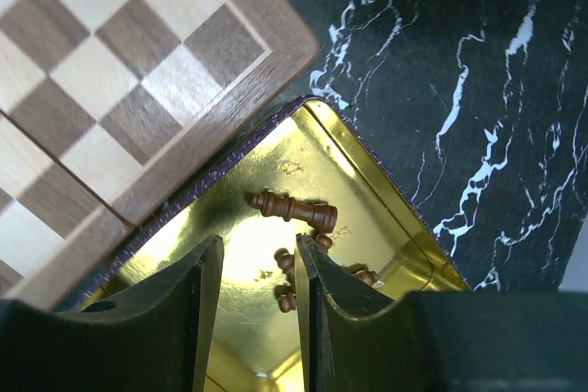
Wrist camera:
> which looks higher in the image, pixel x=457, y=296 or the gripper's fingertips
The gripper's fingertips.
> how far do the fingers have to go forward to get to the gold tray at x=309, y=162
Approximately 8 cm.
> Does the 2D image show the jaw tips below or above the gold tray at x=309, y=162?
Below.
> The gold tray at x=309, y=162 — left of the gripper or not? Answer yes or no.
No.
